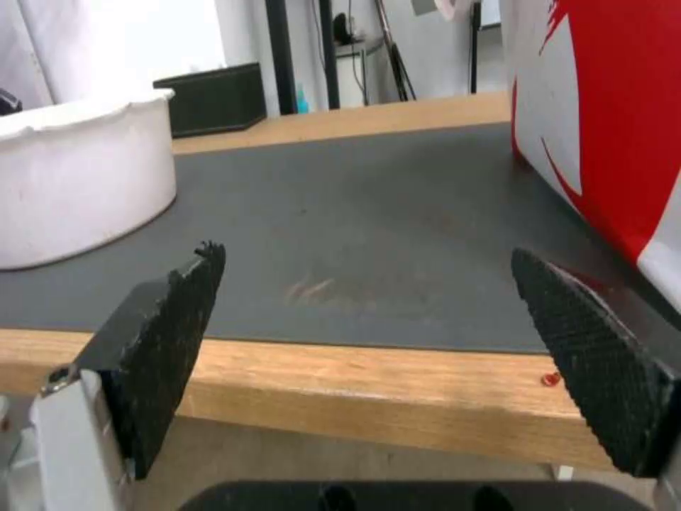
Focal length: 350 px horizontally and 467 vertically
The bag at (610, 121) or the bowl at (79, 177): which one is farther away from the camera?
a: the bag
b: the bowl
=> b
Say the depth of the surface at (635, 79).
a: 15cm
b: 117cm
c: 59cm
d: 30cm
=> a
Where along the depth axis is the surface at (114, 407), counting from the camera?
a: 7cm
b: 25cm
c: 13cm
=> a
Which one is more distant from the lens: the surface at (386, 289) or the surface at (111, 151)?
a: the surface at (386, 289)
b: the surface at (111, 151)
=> b
